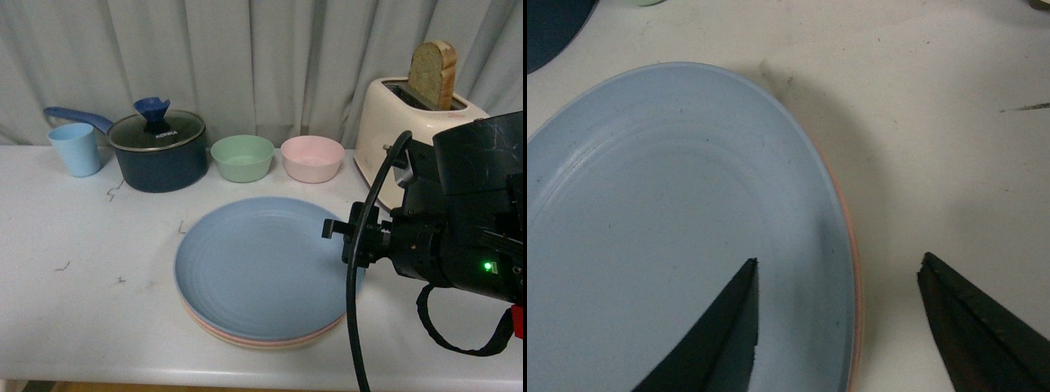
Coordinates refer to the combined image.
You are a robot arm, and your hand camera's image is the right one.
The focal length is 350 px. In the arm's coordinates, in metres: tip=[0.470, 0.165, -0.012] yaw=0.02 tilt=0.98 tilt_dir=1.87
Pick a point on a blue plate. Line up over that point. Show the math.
Blue plate: at (671, 233)
Going straight down, the gripper lands at: (843, 274)
Offset right in the image ≈ -0.098 m
Offset up in the image ≈ 0.029 m
Image right, in the arm's axes = (cos(yaw), sin(yaw)) = (cos(0.02), sin(0.02)) = (1.000, 0.020)
Image up, in the arm's axes = (-sin(yaw), cos(yaw)) = (-0.020, 1.000)
Move = offset right × image right + offset up × image up = -0.098 × (1.000, 0.020) + 0.029 × (-0.020, 1.000) = (-0.099, 0.027) m
Goal = tip + move = (0.470, 0.165) + (-0.099, 0.027) = (0.371, 0.192) m
Length of the move = √((-0.099)² + 0.027²) = 0.103 m
Lined up to begin with (within 0.02 m)? 0.103 ≥ 0.02, so no
